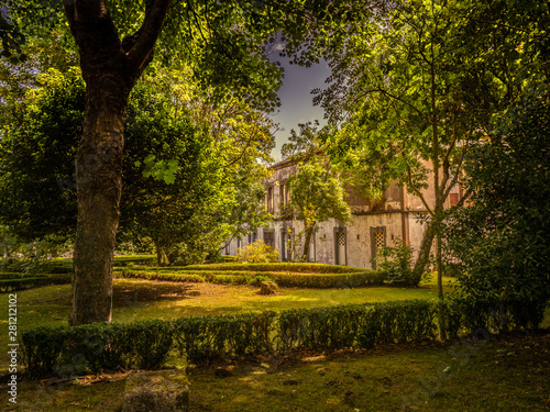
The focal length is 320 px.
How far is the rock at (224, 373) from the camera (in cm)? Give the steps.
Edge pixels: (214, 372), (231, 372)
Actual size ≈ 26.9 cm
Apparent size = 231 - 214 = 17 px
Depth = focal length × actual size / apparent size = 320 × 26.9 / 17 = 506.4 cm
